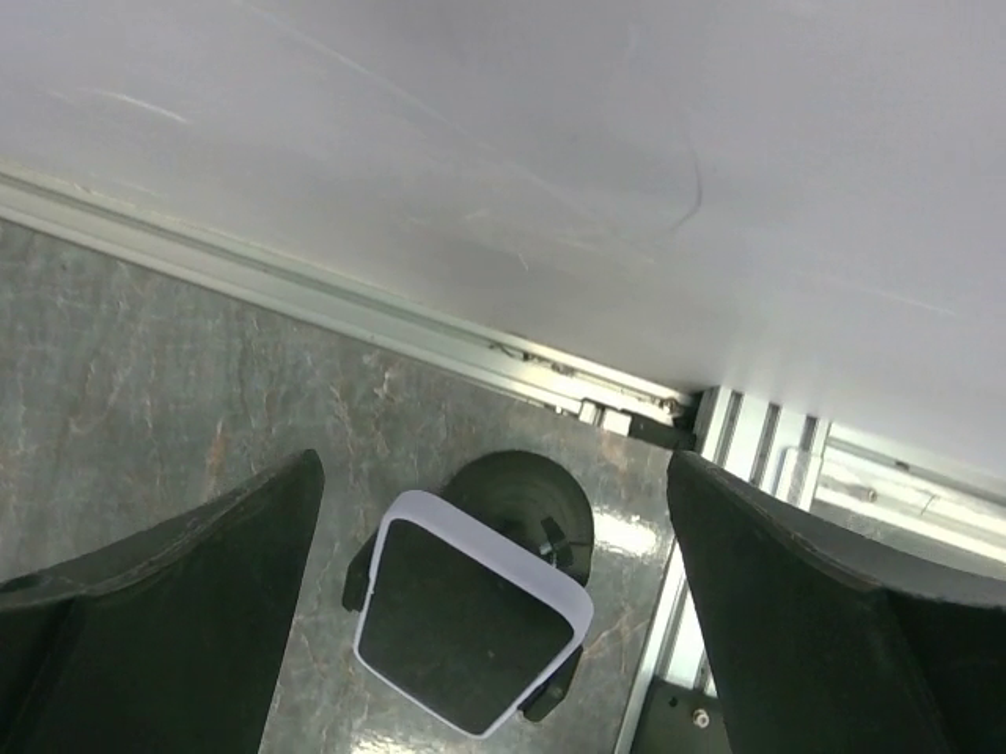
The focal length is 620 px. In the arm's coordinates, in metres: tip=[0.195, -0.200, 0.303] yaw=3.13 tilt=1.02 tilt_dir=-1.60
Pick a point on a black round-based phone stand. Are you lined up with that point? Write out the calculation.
Black round-based phone stand: pixel (527, 490)
Going straight down, the gripper lands at: (485, 473)
Error right in the picture: about 0.028 m
Error up in the picture: about -0.013 m
Picture right, in the arm's axes = (cos(yaw), sin(yaw)) = (cos(3.13), sin(3.13)) = (-1.000, 0.012)
Picture up, in the arm's axes = (-sin(yaw), cos(yaw)) = (-0.012, -1.000)
Move = error right * picture right + error up * picture up = 0.028 * (-1.000, 0.012) + (-0.013) * (-0.012, -1.000) = (-0.028, 0.013) m
Goal = tip + move = (0.195, -0.200) + (-0.028, 0.013) = (0.167, -0.187) m
Distance to move = sqrt((-0.028)^2 + 0.013^2) = 0.031 m
Lined up (within 0.02 m)? 0.031 >= 0.02, so no
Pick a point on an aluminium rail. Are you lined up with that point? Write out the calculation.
Aluminium rail: pixel (392, 324)
Going straight down, the gripper lands at: (485, 473)
Error right in the picture: about -0.071 m
Error up in the picture: about 0.111 m
Picture right, in the arm's axes = (cos(yaw), sin(yaw)) = (cos(3.13), sin(3.13)) = (-1.000, 0.012)
Picture up, in the arm's axes = (-sin(yaw), cos(yaw)) = (-0.012, -1.000)
Move = error right * picture right + error up * picture up = -0.071 * (-1.000, 0.012) + 0.111 * (-0.012, -1.000) = (0.070, -0.112) m
Goal = tip + move = (0.195, -0.200) + (0.070, -0.112) = (0.265, -0.312) m
Distance to move = sqrt(0.070^2 + (-0.112)^2) = 0.132 m
Lined up (within 0.02 m)? 0.132 >= 0.02, so no
